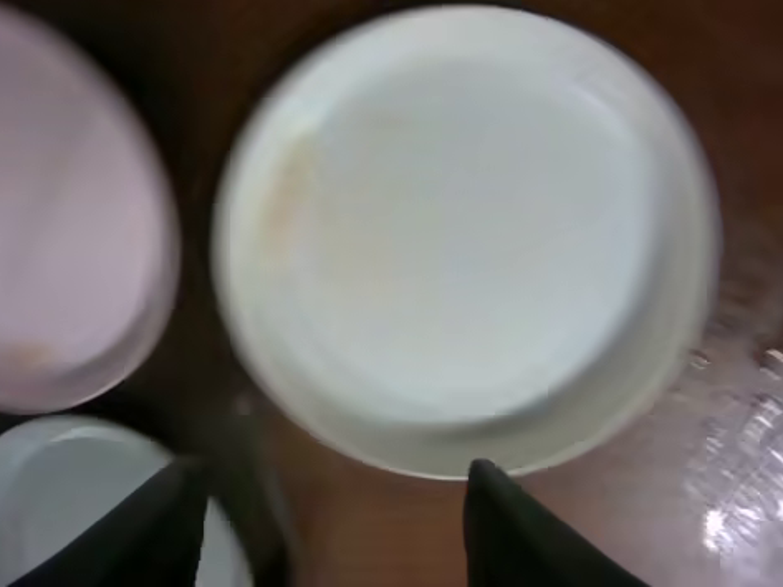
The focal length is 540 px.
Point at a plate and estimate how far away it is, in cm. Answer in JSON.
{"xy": [461, 240], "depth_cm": 22.2}
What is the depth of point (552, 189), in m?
0.207
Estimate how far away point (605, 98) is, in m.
0.190
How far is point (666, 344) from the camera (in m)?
0.214
